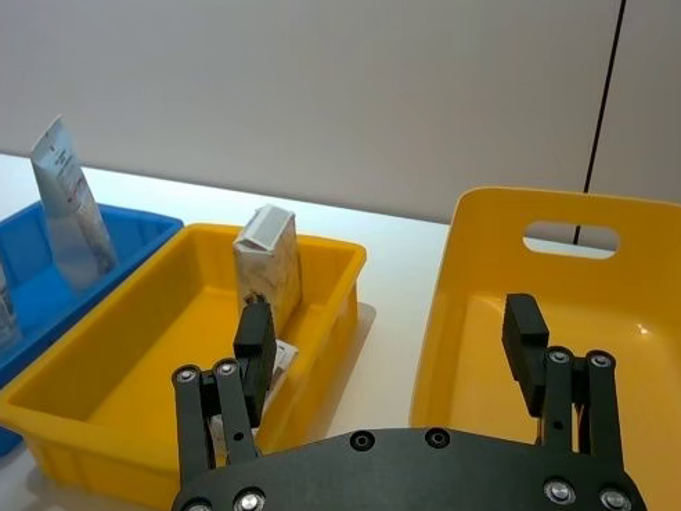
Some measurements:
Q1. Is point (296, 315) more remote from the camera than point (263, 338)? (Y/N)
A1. Y.

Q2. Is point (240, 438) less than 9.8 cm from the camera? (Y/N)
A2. N.

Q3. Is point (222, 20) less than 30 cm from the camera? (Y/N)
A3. N.

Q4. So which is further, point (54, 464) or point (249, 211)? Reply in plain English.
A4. Of point (54, 464) and point (249, 211), the more distant from the viewpoint is point (249, 211).

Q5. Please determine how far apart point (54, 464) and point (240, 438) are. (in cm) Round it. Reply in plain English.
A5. From point (54, 464) to point (240, 438) it is 30 cm.

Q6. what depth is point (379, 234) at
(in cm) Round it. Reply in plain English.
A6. The distance between the lens and point (379, 234) is 65 cm.

